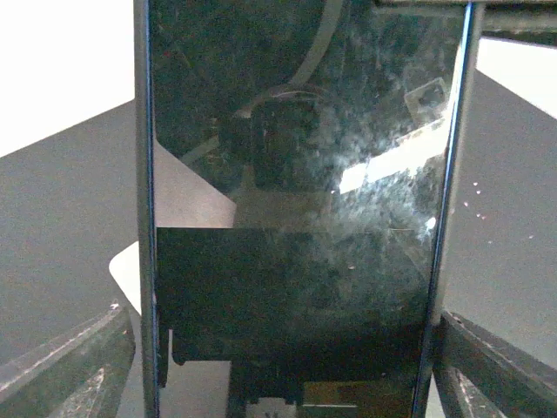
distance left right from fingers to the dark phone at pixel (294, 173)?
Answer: 3 mm to the right
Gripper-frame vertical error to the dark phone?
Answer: 44 mm up
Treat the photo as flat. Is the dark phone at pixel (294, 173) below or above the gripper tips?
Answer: above
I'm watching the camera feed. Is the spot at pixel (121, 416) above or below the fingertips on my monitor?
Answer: below
